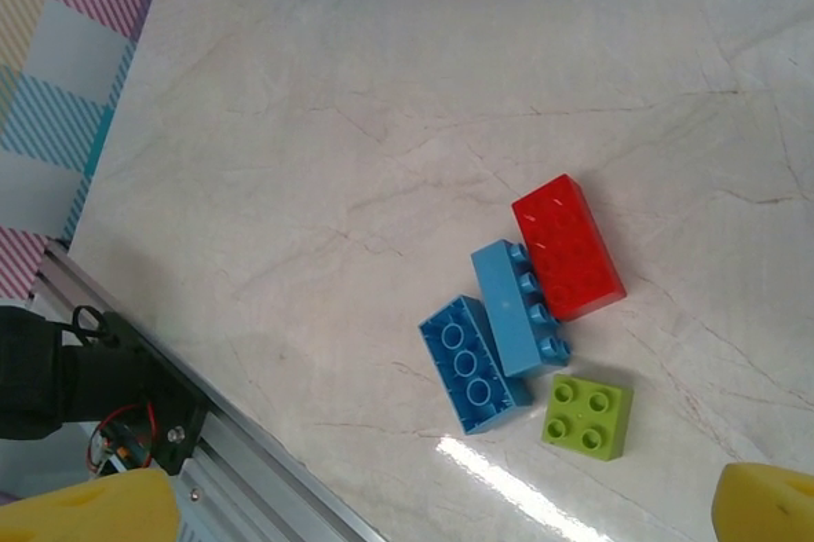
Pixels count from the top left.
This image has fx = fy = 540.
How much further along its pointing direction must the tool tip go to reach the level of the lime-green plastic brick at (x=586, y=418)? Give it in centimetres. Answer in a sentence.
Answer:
Ignoring sideways offset, the lime-green plastic brick at (x=586, y=418) is ahead of the fingertips along the approach axis by 12.0 cm.
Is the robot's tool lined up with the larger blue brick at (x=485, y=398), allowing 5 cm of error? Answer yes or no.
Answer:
no
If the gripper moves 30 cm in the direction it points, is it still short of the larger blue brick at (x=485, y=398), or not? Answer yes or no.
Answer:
no
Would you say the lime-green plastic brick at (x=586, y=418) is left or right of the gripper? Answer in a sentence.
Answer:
The lateral correction needed for the lime-green plastic brick at (x=586, y=418) is to the right.
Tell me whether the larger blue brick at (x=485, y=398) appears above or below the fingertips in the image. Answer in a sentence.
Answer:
In the image, the larger blue brick at (x=485, y=398) is above the fingertips.
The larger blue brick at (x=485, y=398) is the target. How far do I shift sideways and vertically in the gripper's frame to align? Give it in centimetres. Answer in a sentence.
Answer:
The in-plane displacement from the gripper axis to the larger blue brick at (x=485, y=398) amounts to 2.3 cm to the right and 9.5 cm down.
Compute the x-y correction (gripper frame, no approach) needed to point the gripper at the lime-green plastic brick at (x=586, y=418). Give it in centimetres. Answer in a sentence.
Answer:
The alignment correction needed for the lime-green plastic brick at (x=586, y=418) in gripper coordinates is 6.4 cm to the right and 8.2 cm down.
